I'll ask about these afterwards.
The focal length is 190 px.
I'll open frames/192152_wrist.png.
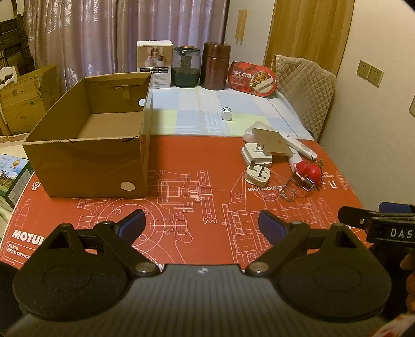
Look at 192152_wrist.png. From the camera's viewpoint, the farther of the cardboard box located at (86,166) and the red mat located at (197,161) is the red mat.
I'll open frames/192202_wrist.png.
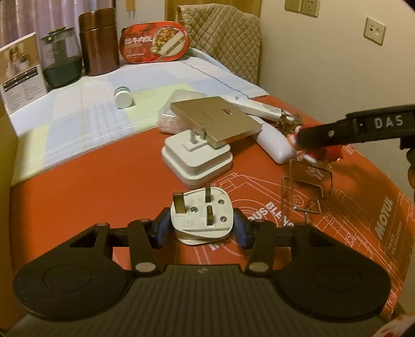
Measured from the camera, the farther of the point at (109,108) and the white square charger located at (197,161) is the point at (109,108).
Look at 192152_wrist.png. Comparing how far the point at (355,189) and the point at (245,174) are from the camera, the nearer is the point at (245,174).
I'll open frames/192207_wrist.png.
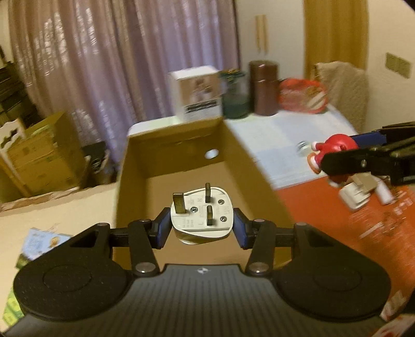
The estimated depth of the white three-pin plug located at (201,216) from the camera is 138 mm.
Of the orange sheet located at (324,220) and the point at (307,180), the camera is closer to the orange sheet located at (324,220).
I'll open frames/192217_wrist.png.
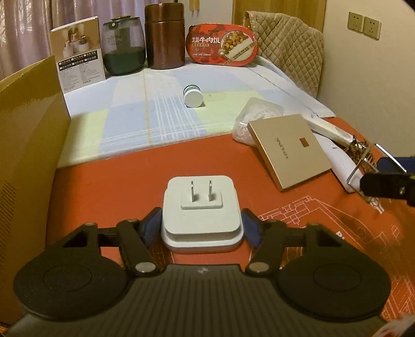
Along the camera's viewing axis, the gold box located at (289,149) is 205 mm out.
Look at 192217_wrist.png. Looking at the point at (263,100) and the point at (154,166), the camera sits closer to the point at (154,166).
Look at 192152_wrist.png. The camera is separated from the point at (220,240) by 289 mm.
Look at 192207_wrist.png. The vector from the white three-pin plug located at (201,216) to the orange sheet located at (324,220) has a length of 319 mm.
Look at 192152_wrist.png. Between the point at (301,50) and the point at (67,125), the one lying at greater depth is the point at (301,50).
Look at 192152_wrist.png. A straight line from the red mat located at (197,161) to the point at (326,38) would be 976 mm long.
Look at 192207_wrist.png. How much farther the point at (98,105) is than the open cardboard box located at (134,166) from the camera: 997 mm.
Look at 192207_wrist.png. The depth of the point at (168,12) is 1059 mm.
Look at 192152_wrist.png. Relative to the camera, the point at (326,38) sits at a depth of 700 mm.
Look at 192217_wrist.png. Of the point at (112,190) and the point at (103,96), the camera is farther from the point at (103,96).
